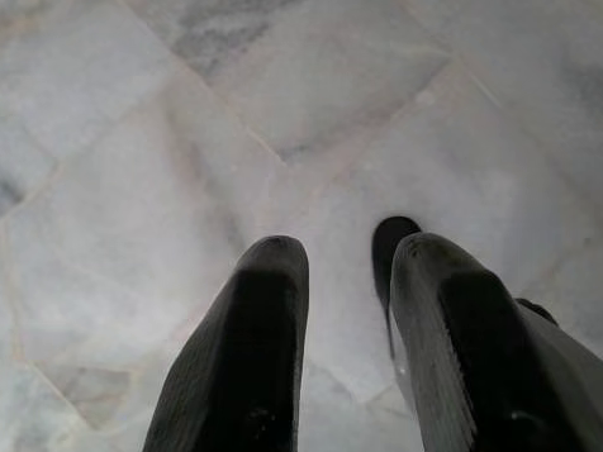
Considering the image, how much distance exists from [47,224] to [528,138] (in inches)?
25.27

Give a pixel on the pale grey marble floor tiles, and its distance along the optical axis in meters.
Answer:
(157,104), 0.688 meters

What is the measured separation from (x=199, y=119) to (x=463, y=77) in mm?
339

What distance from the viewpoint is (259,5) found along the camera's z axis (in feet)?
2.18

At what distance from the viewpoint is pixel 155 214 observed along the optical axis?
69.1 centimetres

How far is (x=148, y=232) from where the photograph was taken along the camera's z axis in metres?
0.69

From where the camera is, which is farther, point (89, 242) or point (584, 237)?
point (89, 242)

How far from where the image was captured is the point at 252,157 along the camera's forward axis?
66.6cm

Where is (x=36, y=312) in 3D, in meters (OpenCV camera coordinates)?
(-0.368, 0.120, 0.723)

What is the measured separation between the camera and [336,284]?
2.129ft

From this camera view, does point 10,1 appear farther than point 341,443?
Yes

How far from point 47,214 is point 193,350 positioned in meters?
0.73

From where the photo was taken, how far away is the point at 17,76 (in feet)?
2.37

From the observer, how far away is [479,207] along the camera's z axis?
2.034 feet

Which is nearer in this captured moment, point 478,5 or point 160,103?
point 478,5

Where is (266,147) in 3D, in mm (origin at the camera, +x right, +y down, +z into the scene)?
(-44, -101, 662)

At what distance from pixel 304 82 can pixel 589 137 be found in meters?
0.35

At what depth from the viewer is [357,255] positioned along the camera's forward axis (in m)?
0.64
